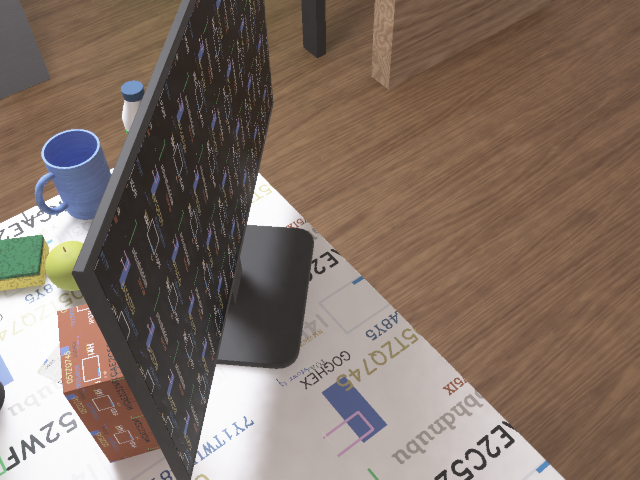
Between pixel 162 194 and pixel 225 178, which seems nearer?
pixel 162 194

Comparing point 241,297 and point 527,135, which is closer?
point 241,297

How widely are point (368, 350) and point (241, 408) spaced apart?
0.560 ft

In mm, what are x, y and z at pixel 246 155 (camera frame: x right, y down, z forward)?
(-90, -104, 845)

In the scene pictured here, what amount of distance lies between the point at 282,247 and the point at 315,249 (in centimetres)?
4.6

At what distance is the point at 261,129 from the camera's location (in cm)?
93.9

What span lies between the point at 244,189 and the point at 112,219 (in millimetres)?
423

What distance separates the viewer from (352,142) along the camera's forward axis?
2.00 meters

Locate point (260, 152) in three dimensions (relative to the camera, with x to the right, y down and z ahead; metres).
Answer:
(-0.082, -0.120, 0.943)

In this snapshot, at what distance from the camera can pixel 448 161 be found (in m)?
1.95

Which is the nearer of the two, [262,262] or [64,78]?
[262,262]

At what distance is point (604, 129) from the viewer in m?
2.02

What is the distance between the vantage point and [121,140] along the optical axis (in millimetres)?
2026

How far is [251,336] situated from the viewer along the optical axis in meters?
0.86

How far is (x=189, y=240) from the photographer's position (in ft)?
2.00

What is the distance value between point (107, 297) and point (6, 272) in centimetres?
55.2

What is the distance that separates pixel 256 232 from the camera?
0.96 meters

